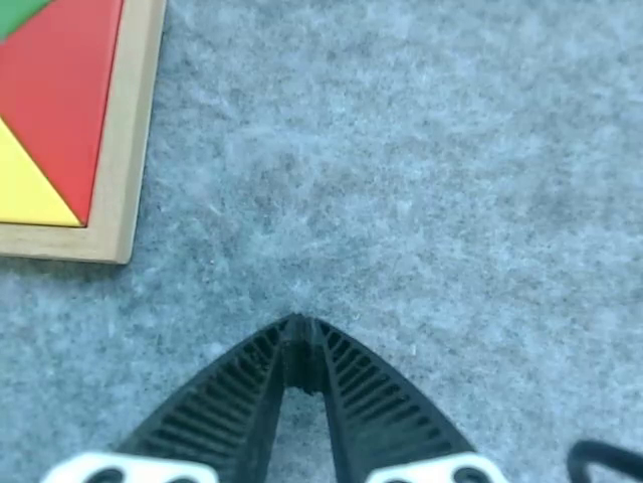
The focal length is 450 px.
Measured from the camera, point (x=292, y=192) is 14 cm away.
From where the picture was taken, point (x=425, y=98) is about 14 cm away.
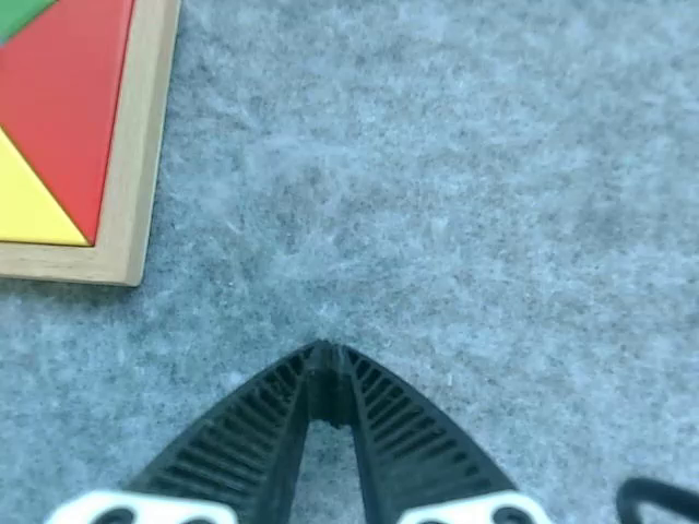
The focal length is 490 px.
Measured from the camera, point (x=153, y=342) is 14 cm away.
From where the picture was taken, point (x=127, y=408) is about 13 cm away.
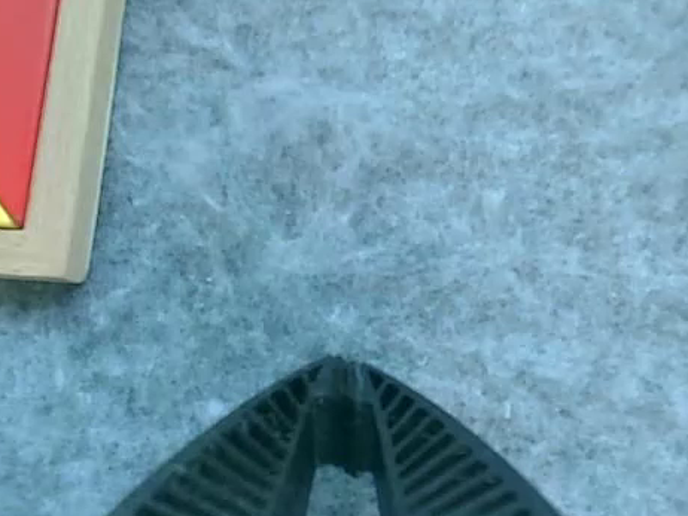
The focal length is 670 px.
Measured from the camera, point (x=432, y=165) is 13 cm away.
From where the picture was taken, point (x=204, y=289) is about 14 cm away.
